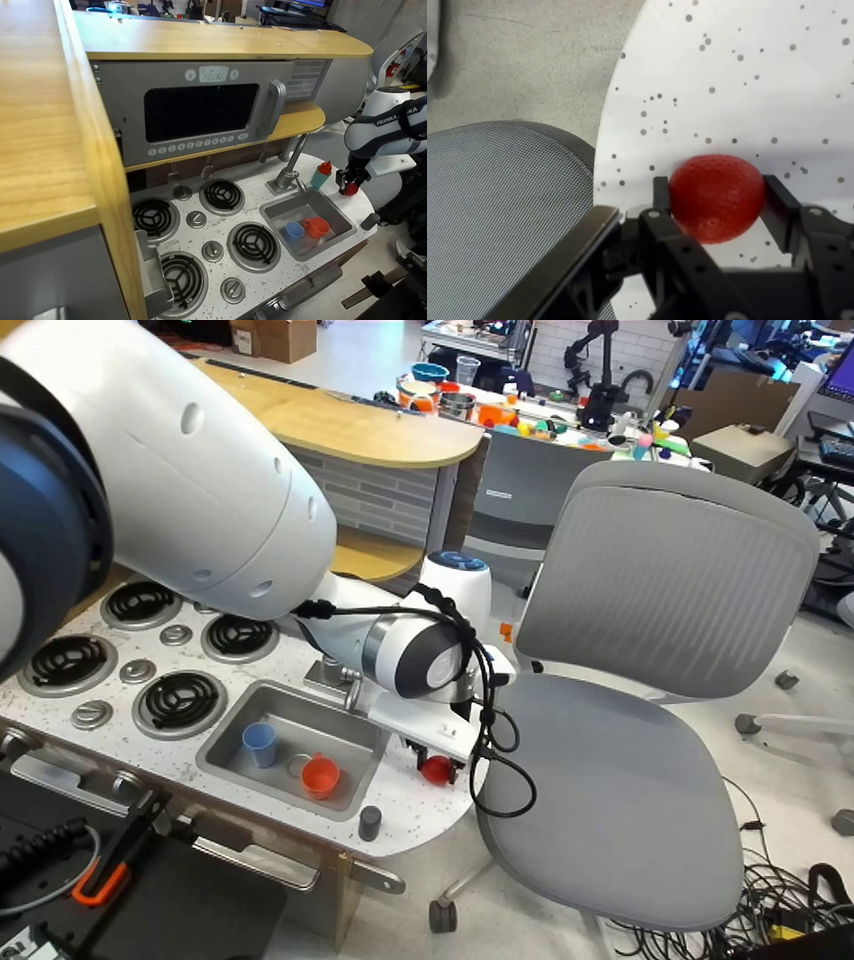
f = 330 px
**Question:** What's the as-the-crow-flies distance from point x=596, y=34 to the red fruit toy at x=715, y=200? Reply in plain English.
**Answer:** Between point x=596, y=34 and the red fruit toy at x=715, y=200, the distance is 661mm.

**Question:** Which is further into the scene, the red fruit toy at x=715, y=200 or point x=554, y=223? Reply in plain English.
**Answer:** Of the red fruit toy at x=715, y=200 and point x=554, y=223, the one farther from the camera is point x=554, y=223.

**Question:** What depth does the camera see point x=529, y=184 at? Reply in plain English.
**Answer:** Judging by eye, point x=529, y=184 is 302mm from the camera.

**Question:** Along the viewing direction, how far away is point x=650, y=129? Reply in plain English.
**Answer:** The distance between the lens and point x=650, y=129 is 171mm.

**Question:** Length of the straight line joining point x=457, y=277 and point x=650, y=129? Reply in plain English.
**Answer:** Point x=457, y=277 and point x=650, y=129 sit about 283mm from each other.

